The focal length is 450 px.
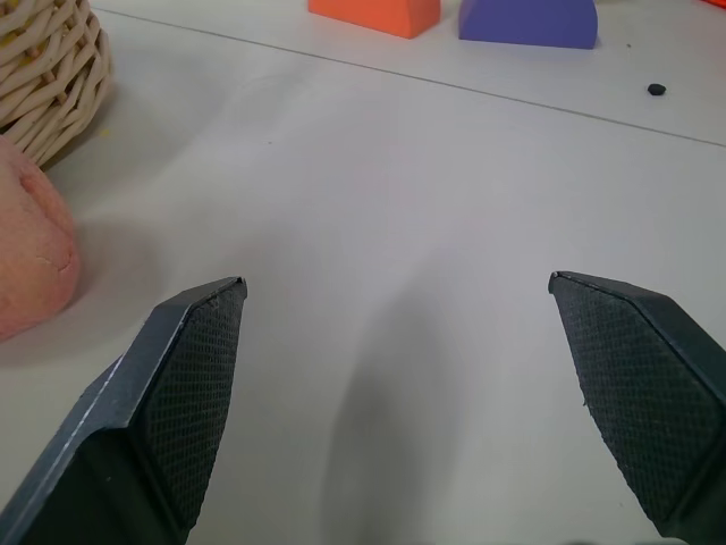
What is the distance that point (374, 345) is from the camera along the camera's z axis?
14.5 cm

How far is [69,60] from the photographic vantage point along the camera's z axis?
0.623 ft

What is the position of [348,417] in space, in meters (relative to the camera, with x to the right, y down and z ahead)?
(-0.002, 0.042, 0.130)

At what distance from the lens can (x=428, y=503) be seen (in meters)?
0.12

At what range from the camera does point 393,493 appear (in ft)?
0.39

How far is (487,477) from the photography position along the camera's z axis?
0.392 ft

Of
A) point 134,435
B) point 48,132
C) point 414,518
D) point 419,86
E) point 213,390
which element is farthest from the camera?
point 419,86

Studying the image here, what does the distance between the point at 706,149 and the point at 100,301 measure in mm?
276

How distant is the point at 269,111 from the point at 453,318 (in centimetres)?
15.4

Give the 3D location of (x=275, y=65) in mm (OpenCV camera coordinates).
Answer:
(-50, -127, 273)

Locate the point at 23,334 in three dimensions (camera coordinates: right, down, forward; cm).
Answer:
(-11.3, 2.1, 15.0)

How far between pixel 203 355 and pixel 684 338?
0.246 feet

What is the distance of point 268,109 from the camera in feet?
0.78

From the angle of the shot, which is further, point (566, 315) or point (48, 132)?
point (48, 132)

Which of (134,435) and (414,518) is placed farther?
(414,518)

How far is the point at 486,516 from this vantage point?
113 millimetres

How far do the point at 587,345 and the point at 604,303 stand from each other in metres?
0.01

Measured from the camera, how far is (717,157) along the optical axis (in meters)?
0.21

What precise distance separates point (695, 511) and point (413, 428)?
0.07 metres

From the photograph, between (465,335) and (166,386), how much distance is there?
10.5 centimetres

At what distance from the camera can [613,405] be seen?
0.257ft

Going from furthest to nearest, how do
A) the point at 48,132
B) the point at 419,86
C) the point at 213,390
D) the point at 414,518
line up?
the point at 419,86, the point at 48,132, the point at 414,518, the point at 213,390

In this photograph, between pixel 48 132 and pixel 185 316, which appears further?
pixel 48 132
